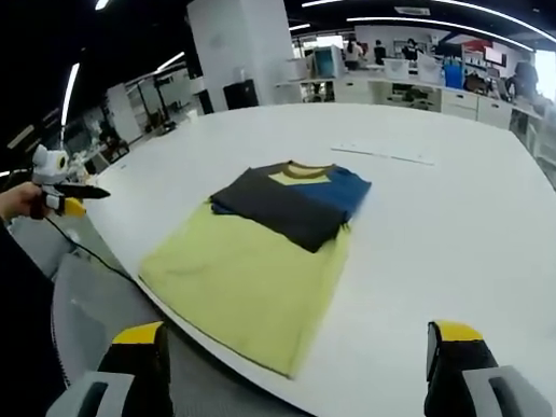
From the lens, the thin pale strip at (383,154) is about 55 centimeters away.
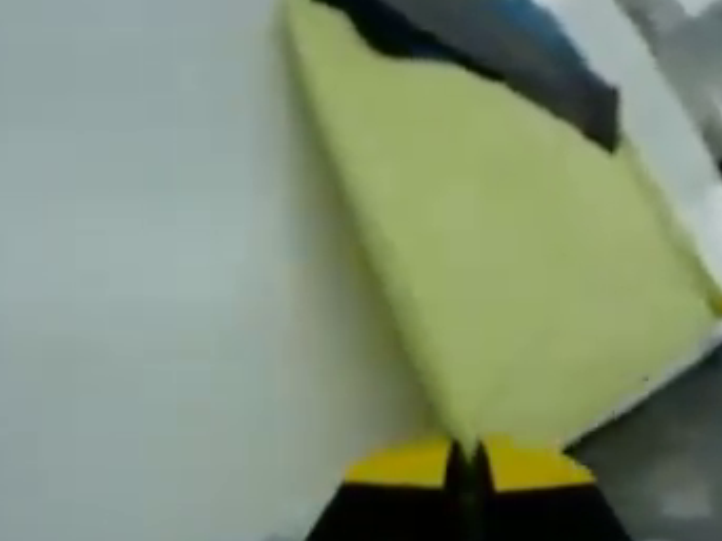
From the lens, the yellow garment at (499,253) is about 20 centimeters away.
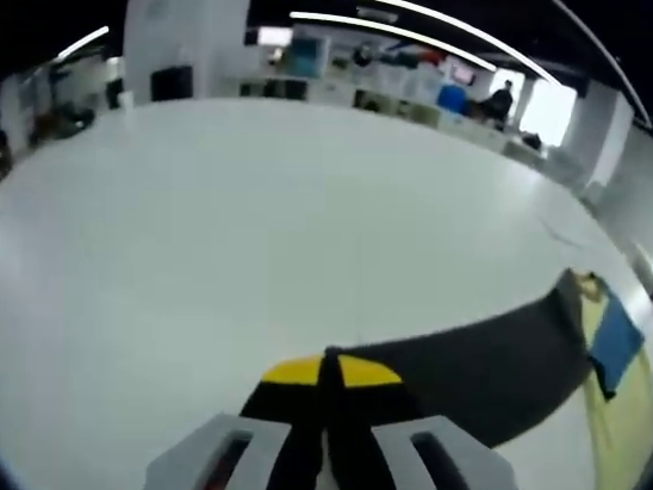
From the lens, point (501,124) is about 198 centimeters away.
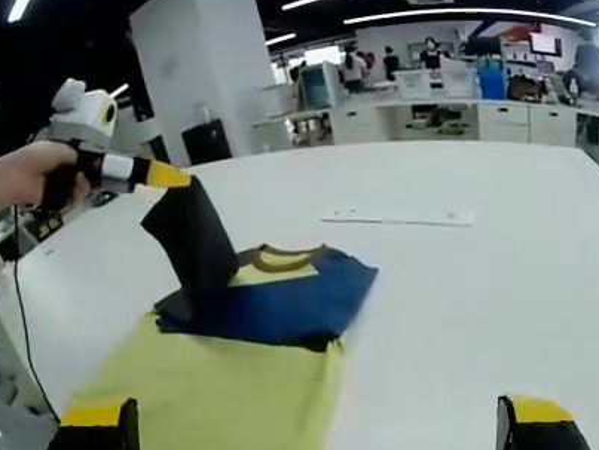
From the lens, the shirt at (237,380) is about 32 centimeters away.
